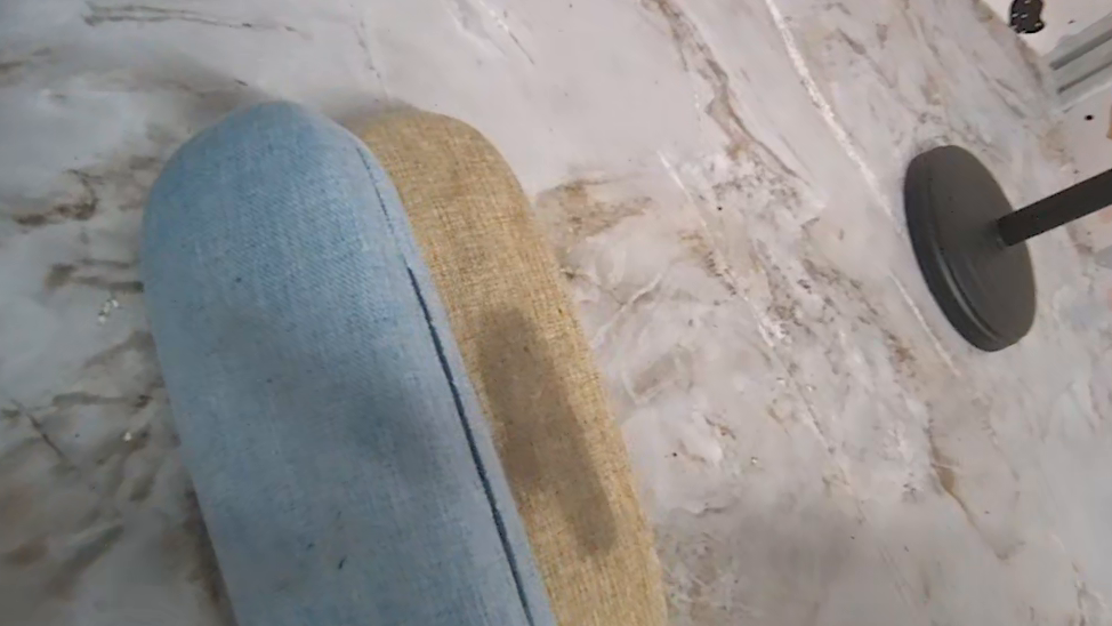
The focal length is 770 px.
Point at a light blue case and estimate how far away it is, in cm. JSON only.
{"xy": [369, 499], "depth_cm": 14.8}
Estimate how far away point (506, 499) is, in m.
0.164
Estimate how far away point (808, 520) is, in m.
0.301
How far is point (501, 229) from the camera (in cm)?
20.3
